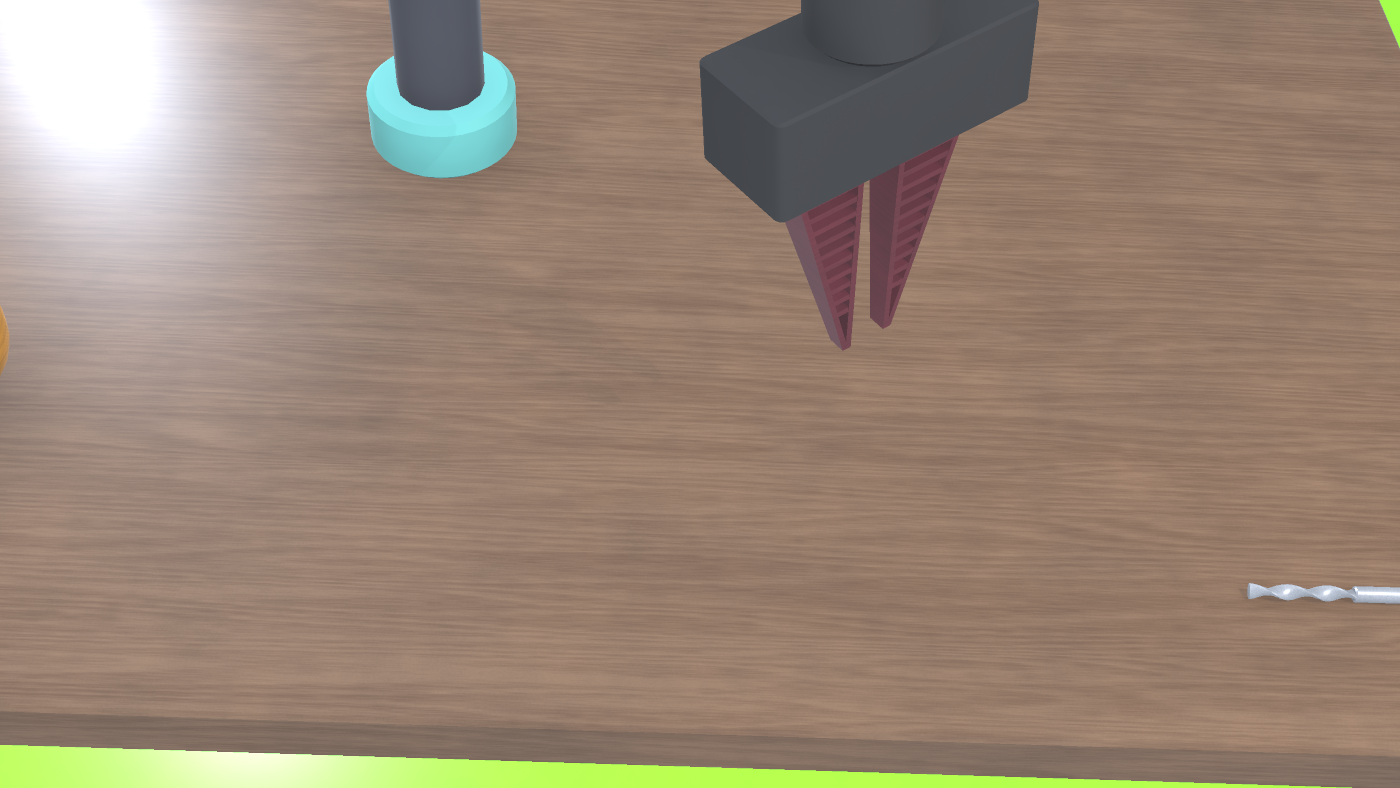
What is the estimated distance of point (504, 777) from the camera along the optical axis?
136.2 centimetres

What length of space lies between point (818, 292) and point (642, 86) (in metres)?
0.320

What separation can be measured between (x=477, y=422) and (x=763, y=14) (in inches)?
13.82

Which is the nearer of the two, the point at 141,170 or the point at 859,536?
the point at 859,536

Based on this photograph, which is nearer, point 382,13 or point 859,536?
point 859,536

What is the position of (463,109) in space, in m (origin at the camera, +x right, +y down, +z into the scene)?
(-0.121, -0.146, 0.887)

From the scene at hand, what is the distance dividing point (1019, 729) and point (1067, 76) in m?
0.437

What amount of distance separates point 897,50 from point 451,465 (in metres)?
0.300

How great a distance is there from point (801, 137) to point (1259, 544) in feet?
1.058

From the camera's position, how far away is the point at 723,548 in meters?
0.752

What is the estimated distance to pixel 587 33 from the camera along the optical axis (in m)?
0.993

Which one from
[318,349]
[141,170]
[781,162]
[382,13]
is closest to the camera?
[781,162]

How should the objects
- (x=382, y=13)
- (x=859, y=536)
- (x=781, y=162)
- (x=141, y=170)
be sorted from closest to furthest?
1. (x=781, y=162)
2. (x=859, y=536)
3. (x=141, y=170)
4. (x=382, y=13)

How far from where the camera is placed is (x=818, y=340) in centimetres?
83.8

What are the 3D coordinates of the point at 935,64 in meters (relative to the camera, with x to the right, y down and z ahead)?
(0.082, -0.114, 0.599)

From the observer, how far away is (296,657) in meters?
0.704

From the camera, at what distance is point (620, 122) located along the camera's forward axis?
0.941 meters

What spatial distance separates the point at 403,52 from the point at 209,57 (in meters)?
0.158

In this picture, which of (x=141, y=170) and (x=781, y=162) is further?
(x=141, y=170)

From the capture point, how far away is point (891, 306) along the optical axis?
28.01 inches

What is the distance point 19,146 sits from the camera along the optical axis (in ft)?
2.968

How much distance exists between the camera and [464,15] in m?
0.851

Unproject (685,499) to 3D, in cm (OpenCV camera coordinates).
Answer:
(-0.6, 4.7, 76.9)
